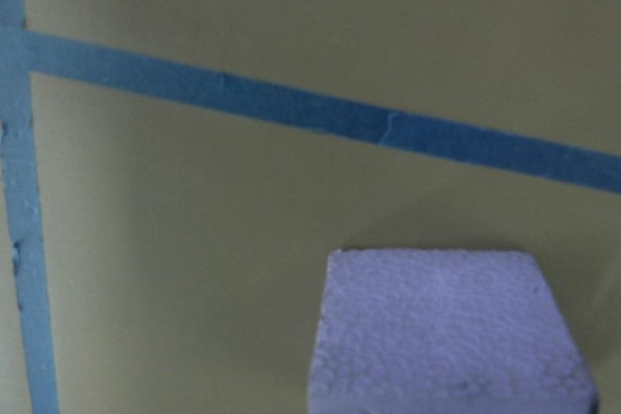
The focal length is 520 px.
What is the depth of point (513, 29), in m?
0.124
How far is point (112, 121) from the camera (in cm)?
13.8
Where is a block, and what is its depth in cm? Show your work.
Location: (442, 366)
Edges: (309, 386), (594, 386)
Apparent size = 594 - 309 = 285 px
True size: about 5.8 cm
Depth = focal length * true size / apparent size = 520 * 5.8 / 285 = 10.6 cm
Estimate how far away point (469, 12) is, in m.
0.123
